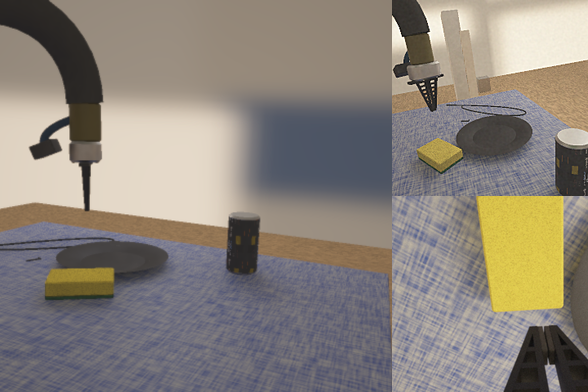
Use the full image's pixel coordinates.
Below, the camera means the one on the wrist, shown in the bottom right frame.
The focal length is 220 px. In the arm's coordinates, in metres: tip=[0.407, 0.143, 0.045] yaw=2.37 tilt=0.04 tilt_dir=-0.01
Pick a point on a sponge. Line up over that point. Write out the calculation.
Sponge: pixel (523, 251)
Spot straight below the gripper: (532, 265)
Error right in the picture ≈ -0.009 m
Error up in the picture ≈ 0.015 m
Picture right, in the arm's axes = (cos(yaw), sin(yaw)) = (cos(2.37), sin(2.37)) = (-0.717, 0.697)
Picture up, in the arm's axes = (-sin(yaw), cos(yaw)) = (-0.697, -0.717)
Move = error right * picture right + error up * picture up = -0.009 * (-0.717, 0.697) + 0.015 * (-0.697, -0.717) = (-0.004, -0.017) m
Goal = tip + move = (0.407, 0.143) + (-0.004, -0.017) = (0.403, 0.126) m
Distance to move = sqrt((-0.004)^2 + (-0.017)^2) = 0.017 m
Lined up already (within 0.02 m)? 0.017 < 0.02, so yes
